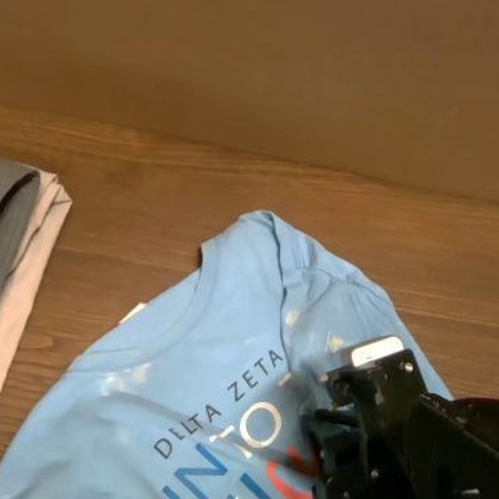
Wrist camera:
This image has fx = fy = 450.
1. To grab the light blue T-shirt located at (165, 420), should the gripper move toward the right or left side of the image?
left
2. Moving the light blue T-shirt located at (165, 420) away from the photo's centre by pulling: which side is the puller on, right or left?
left
